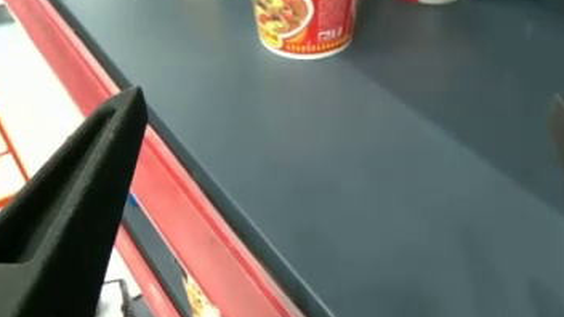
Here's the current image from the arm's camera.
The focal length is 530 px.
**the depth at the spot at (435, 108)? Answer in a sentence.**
In camera coordinates, the spot at (435, 108) has a depth of 0.322 meters.

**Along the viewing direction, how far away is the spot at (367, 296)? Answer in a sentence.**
From the viewpoint of this photo, the spot at (367, 296) is 0.245 meters away.

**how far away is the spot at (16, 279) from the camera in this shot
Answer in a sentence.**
The distance from the camera to the spot at (16, 279) comes out to 0.076 meters.

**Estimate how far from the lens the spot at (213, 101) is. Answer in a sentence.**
In this image, the depth of the spot at (213, 101) is roughly 0.344 meters.

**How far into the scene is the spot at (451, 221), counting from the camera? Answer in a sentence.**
The image puts the spot at (451, 221) at a depth of 0.268 meters.

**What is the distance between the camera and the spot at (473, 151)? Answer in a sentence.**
The distance between the lens and the spot at (473, 151) is 0.297 meters.

